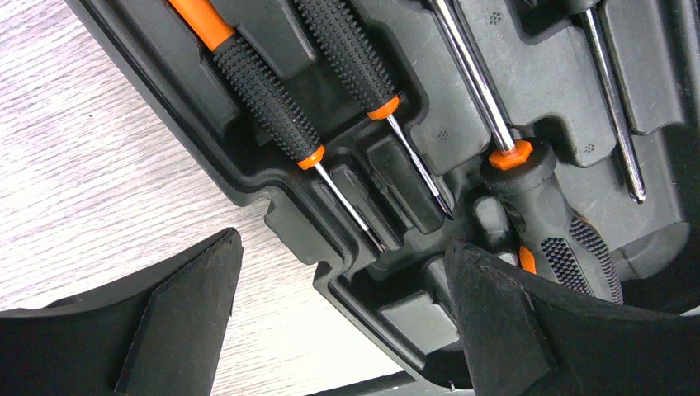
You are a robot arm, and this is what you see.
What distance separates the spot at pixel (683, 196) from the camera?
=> The camera is 136 millimetres from the spot at pixel (683, 196).
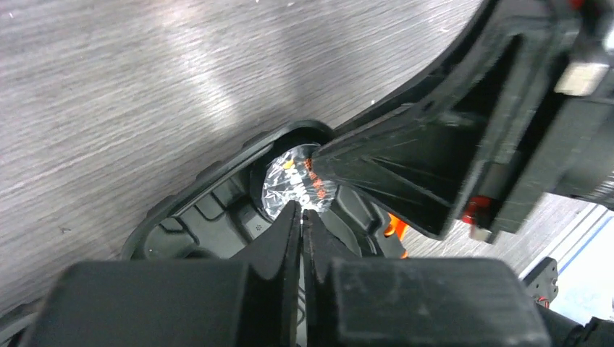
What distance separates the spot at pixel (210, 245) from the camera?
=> The camera is 190 millimetres from the spot at pixel (210, 245).
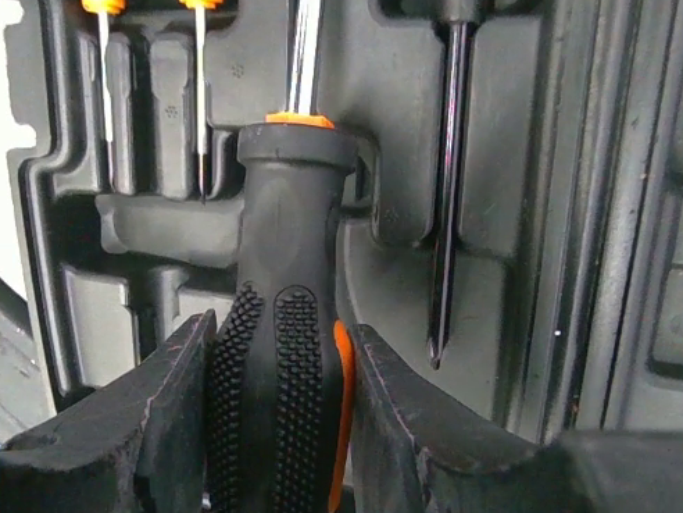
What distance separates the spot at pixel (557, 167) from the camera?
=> The camera is 128 millimetres from the spot at pixel (557, 167).
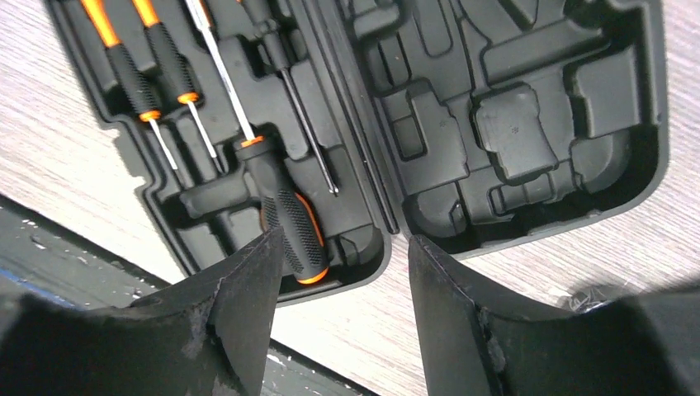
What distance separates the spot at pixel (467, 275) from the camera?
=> The camera is 97 millimetres from the spot at pixel (467, 275).
